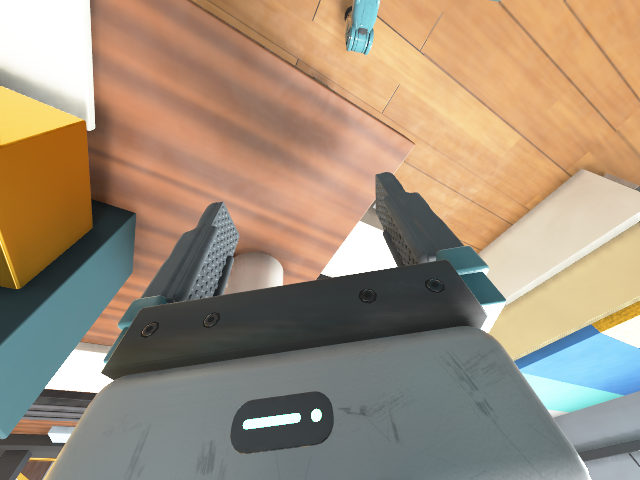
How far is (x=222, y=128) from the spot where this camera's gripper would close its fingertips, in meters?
0.160

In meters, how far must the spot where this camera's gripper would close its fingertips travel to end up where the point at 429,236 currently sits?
0.085

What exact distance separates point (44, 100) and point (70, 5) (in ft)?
0.283

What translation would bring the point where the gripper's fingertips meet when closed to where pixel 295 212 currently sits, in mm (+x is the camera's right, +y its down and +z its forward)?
(-22, -15, 161)

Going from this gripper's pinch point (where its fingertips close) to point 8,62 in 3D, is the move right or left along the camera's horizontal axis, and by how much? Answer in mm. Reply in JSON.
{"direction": "left", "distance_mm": 246}

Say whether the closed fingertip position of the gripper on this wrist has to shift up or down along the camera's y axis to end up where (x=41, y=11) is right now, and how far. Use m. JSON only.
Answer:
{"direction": "up", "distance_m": 0.151}

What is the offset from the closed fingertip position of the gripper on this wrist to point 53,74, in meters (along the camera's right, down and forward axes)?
(-0.217, -0.120, 0.046)

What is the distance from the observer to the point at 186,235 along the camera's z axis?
0.389ft

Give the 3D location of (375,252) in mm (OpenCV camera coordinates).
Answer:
(181, 41, 755)

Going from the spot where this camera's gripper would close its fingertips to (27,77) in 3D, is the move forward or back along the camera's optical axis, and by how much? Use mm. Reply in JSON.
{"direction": "forward", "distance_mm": 46}

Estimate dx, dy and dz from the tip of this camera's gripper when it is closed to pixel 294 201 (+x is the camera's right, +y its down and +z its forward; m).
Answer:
(-0.022, -0.029, 0.151)

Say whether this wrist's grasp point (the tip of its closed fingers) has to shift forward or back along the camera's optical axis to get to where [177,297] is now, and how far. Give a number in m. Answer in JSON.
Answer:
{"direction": "back", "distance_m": 0.063}

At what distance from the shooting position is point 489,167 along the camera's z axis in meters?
1.119

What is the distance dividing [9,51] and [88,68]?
53mm

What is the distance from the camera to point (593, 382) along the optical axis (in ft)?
4.631

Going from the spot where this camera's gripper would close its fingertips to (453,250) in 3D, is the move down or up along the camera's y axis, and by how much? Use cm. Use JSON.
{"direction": "down", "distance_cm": 2.5}

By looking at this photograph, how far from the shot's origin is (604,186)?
3.482ft

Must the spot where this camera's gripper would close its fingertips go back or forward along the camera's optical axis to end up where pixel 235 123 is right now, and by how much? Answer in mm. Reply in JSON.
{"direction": "forward", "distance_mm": 89}

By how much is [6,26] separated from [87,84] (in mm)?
52

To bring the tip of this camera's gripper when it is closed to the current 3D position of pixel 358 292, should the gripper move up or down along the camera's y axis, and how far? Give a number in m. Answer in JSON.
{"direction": "down", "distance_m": 0.036}
